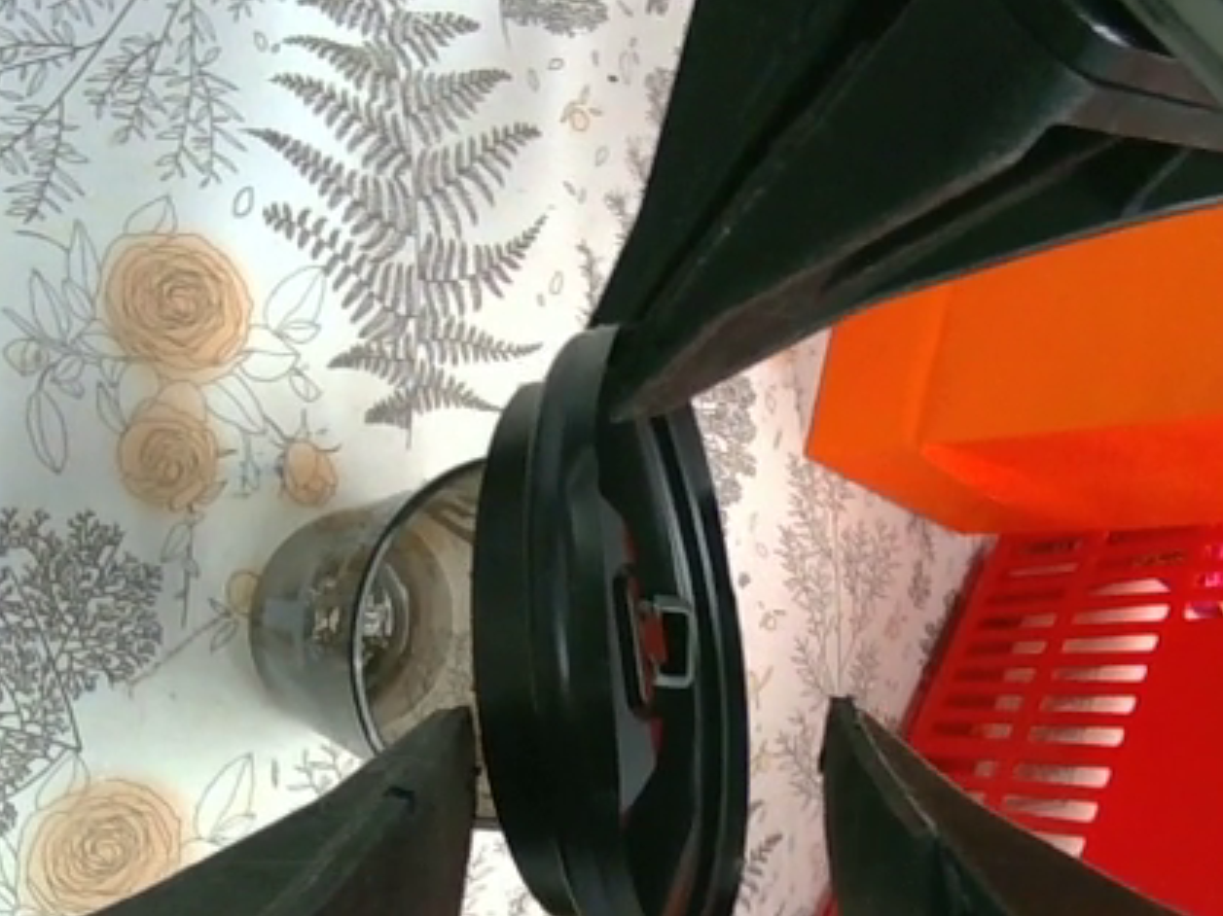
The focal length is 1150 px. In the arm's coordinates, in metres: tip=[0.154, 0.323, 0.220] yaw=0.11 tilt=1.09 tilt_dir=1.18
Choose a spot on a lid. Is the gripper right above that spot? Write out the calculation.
Lid: at (608, 637)
Spot straight below the gripper: (597, 725)
Gap right in the image ≈ 0.004 m
Gap up in the image ≈ 0.012 m
Image right, in the arm's axes = (cos(yaw), sin(yaw)) = (cos(0.11), sin(0.11)) = (0.994, 0.110)
Image up, in the arm's axes = (-sin(yaw), cos(yaw)) = (-0.110, 0.994)
Move = gap right × image right + gap up × image up = 0.004 × (0.994, 0.110) + 0.012 × (-0.110, 0.994) = (0.003, 0.012) m
Target = tip + move = (0.154, 0.323) + (0.003, 0.012) = (0.157, 0.335) m
Length of the move = √(0.003² + 0.012²) = 0.012 m
Lined up (within 0.02 m)? 0.012 < 0.02, so yes
